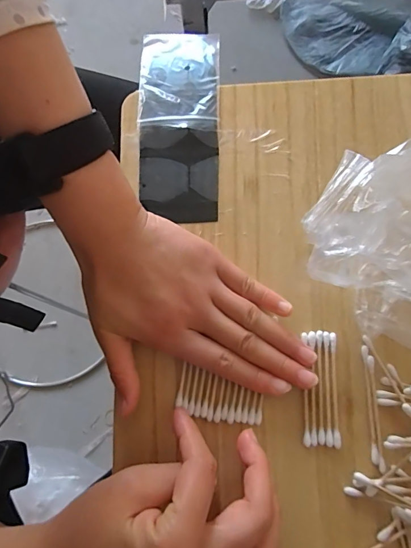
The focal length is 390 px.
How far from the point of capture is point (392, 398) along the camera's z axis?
0.250 meters

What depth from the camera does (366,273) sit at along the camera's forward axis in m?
0.265

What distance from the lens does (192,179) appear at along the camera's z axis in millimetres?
302

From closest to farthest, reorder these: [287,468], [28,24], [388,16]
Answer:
[28,24], [287,468], [388,16]

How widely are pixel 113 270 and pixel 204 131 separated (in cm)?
13.9

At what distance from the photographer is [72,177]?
227mm

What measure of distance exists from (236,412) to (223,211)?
0.472 feet

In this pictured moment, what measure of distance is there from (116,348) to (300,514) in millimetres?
155

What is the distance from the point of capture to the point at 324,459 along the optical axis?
0.247 m

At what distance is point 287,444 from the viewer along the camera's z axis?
251mm

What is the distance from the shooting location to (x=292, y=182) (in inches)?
11.74

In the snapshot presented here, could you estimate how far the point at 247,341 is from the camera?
0.251 m

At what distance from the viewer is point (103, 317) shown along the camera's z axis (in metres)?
0.252

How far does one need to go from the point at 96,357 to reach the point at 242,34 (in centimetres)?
87.0

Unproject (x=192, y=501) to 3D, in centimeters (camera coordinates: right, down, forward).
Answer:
(-0.6, 11.5, 19.5)

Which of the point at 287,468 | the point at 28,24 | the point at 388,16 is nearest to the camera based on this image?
the point at 28,24

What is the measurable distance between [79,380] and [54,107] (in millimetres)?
666

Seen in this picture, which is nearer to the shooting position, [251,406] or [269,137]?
[251,406]

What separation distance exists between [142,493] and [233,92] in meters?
0.294

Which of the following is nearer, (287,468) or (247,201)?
(287,468)

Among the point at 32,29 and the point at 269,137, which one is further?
the point at 269,137

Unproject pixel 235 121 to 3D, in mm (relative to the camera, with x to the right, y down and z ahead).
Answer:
(24, -122, 310)

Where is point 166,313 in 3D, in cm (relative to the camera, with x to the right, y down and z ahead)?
(-2.5, 2.5, 24.9)
